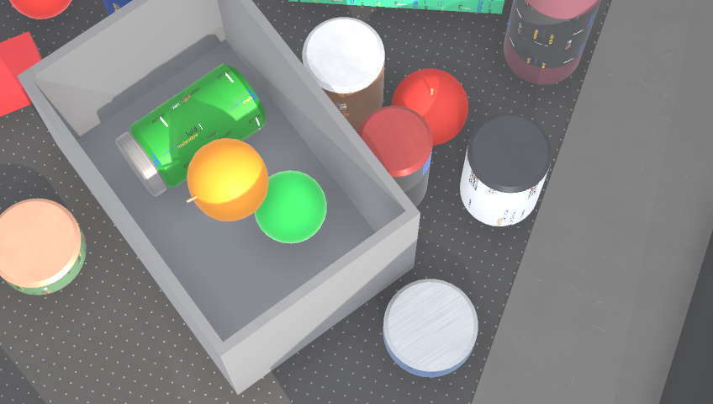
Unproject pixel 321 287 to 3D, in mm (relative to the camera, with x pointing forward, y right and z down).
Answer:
(1185, -28, 69)

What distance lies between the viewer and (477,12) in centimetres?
143.3

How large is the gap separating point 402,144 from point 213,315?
0.243m

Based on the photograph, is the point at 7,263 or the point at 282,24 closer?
the point at 7,263

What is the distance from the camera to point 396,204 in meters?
1.209

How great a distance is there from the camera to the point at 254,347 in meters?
1.205

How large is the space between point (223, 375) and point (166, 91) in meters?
0.284

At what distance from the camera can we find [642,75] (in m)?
2.142

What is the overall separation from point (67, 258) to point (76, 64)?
0.182 metres

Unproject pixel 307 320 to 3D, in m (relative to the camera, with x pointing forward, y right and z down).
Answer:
(1.250, -0.042, 0.101)

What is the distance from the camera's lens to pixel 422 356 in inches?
50.92

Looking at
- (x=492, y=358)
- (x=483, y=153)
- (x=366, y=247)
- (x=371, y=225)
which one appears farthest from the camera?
(x=492, y=358)

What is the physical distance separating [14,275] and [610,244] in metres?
1.003

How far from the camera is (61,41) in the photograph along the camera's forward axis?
1426 mm

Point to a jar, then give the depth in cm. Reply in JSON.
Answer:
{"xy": [190, 127], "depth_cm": 132.1}

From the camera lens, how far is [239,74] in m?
1.340

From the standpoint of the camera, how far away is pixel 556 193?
208.8 cm

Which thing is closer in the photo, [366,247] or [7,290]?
[366,247]
